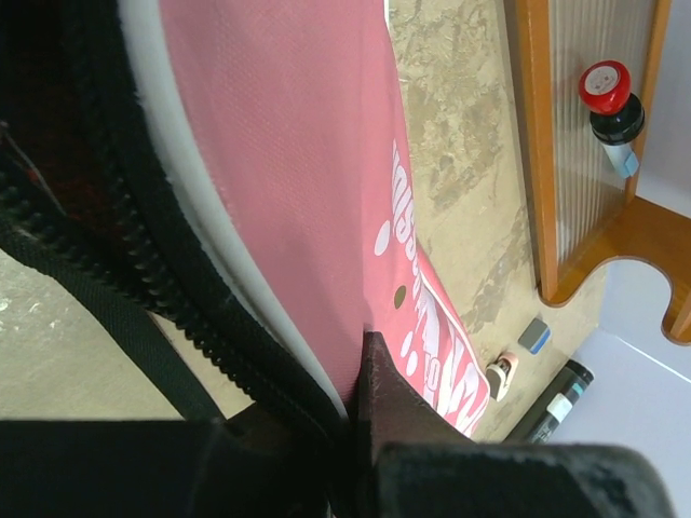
Let me know the depth of point (441, 154). [inches] Just the number.
12.2
camera to point (312, 425) distance pls
[inches] Just the number.
3.1
At what distance from the camera does point (499, 439) appear? [inches] Just the number.
33.7
Looking at this photo, what's the depth of point (168, 179)? [inches] Just the number.
2.4
